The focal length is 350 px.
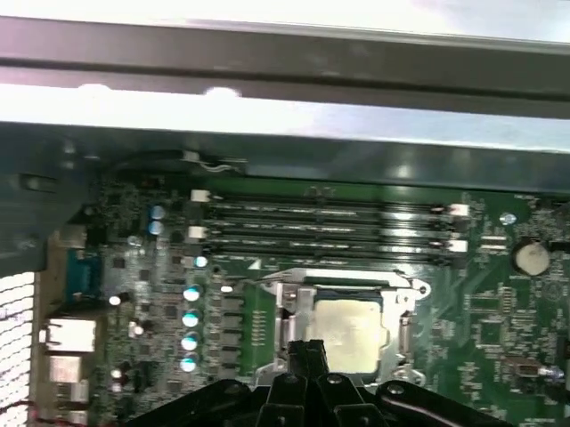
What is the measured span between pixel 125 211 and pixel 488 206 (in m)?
0.22

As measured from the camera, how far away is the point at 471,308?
0.717 ft

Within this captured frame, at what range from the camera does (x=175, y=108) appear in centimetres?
6.4

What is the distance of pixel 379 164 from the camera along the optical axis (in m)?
0.17

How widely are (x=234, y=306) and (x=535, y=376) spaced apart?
193mm

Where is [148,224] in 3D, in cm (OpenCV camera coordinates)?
(-8.2, 0.4, 21.2)

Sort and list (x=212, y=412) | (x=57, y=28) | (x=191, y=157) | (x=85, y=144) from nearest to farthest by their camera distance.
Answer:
1. (x=57, y=28)
2. (x=212, y=412)
3. (x=85, y=144)
4. (x=191, y=157)

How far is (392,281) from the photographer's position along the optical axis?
8.45 inches

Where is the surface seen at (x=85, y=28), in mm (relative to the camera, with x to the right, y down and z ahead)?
(-36, -34, 63)

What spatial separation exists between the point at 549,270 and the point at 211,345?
0.22m

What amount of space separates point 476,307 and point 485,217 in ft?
0.19

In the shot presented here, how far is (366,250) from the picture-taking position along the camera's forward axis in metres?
0.21

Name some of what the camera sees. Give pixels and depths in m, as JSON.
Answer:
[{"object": "green motherboard", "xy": [499, 329], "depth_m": 0.219}, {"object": "small silvery square cpu", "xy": [349, 332], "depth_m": 0.207}]

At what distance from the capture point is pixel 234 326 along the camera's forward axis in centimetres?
20.8

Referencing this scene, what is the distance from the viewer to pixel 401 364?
0.696 ft

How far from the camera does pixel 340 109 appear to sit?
6.5 centimetres

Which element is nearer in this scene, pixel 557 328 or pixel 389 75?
pixel 389 75

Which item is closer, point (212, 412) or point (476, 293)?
point (212, 412)
